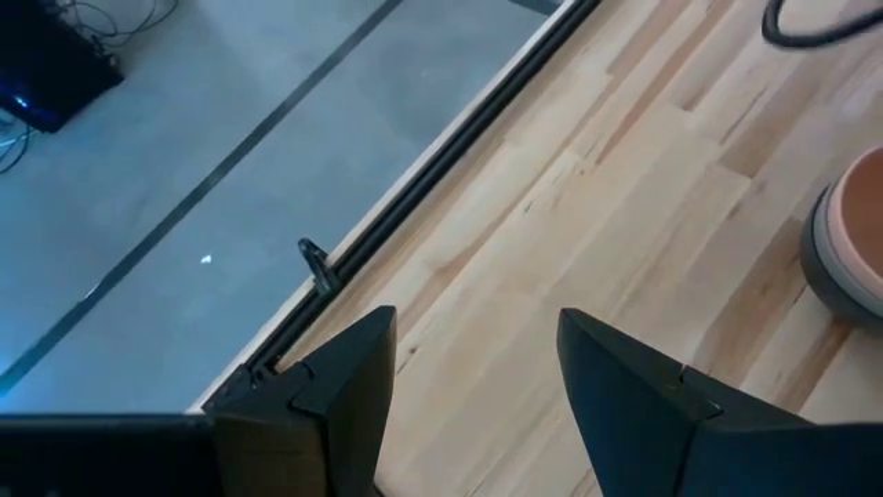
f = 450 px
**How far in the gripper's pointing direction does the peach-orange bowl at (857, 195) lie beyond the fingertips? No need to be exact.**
Approx. 24 centimetres.

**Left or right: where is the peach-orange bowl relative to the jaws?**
Looks like right.

